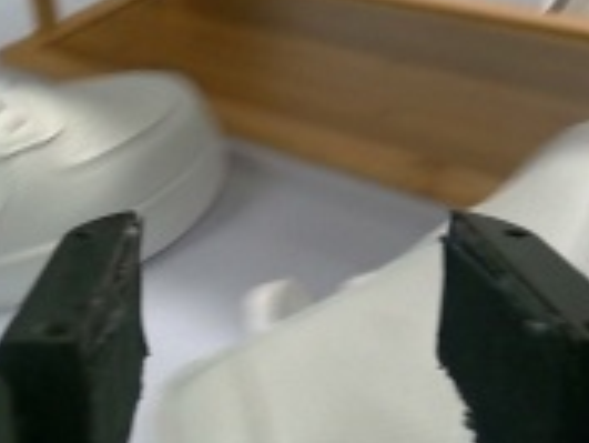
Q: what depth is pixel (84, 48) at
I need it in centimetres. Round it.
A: Around 48 centimetres.
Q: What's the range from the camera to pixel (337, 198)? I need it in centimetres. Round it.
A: That's 35 centimetres.
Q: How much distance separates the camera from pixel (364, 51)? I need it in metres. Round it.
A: Its depth is about 0.47 metres.
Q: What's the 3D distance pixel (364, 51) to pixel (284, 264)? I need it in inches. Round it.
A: Around 8 inches, point to point.
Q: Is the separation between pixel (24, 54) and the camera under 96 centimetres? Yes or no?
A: yes
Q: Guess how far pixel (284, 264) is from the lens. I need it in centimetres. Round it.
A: 31 centimetres from the camera.
